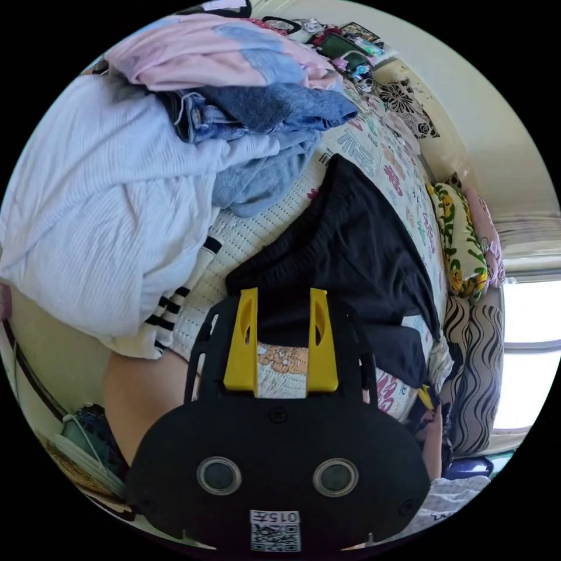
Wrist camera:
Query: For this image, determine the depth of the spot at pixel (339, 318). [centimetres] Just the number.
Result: 9.2
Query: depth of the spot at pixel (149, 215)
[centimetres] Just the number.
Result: 6.8
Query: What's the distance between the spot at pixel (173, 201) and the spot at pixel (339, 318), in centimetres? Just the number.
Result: 13.1
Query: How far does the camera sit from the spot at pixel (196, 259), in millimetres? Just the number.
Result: 136
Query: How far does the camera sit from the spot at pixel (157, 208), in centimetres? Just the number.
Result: 7.4
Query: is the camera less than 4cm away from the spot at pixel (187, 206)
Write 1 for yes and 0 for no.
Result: 0
